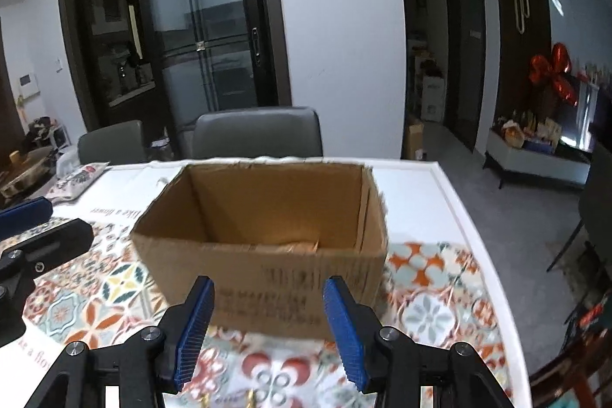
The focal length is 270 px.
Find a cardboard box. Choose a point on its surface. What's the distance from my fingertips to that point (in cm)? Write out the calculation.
Where the fingertips would meet: pixel (271, 283), depth ≈ 12.9 cm
Cardboard box: pixel (268, 231), depth ≈ 38.7 cm
Forward = object depth − fingertip depth = 38.7 − 12.9 = 25.8 cm
Right of the fingertips ≈ -0.2 cm
Down from the fingertips ≈ -0.5 cm
Distance = √(forward² + right² + down²) = √(25.8² + (-0.2)² + (-0.5)²) = 25.8 cm
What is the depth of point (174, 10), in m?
1.198
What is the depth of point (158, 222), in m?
0.287
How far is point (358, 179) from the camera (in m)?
0.307
